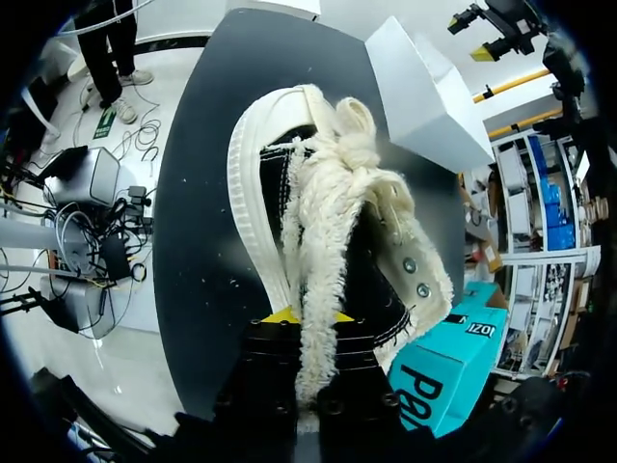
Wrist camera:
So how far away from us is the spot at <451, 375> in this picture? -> Roughly 7.6in from the viewpoint.
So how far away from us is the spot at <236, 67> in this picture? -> Roughly 9.7in from the viewpoint.
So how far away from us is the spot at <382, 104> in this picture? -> Roughly 14.3in from the viewpoint.
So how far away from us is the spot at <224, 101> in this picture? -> Roughly 9.3in from the viewpoint.
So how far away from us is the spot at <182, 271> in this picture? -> Roughly 8.0in from the viewpoint.
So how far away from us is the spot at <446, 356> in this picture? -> Roughly 8.6in from the viewpoint.
